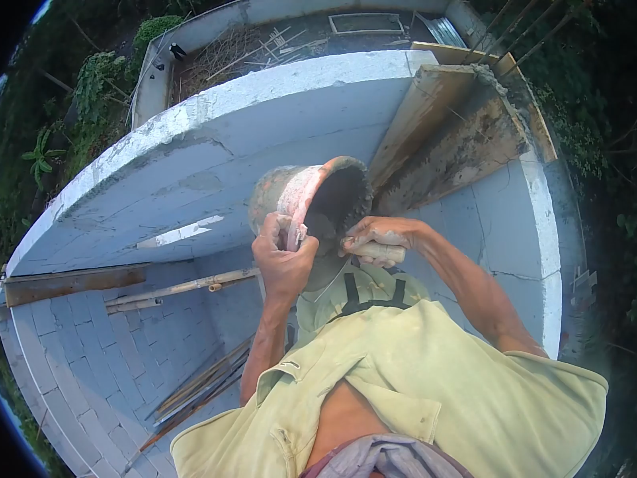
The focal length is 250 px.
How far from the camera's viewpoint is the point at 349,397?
0.669 ft

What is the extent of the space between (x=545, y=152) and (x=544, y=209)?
0.380 ft

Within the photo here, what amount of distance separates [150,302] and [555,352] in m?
2.332

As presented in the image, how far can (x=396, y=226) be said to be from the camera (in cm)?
39.1

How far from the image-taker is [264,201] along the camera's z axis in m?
0.404

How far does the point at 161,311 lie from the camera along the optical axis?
225.6 cm

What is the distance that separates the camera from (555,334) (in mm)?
311

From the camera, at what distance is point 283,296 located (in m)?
0.342

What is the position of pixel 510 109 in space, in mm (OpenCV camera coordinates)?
(327, -228, 284)

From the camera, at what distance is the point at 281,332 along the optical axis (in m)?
0.371

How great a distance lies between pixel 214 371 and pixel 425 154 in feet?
9.987

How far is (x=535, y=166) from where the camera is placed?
326 millimetres

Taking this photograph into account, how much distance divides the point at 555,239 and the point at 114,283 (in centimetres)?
276.9

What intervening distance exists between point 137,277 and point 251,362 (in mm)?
2469

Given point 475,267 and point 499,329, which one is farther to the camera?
point 475,267

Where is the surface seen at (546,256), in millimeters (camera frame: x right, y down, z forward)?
(434, 34, 318)

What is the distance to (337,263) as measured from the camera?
1.673ft

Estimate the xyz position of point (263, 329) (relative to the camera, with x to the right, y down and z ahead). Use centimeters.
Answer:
(-8.7, 13.9, 35.5)

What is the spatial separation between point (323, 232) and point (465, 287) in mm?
296
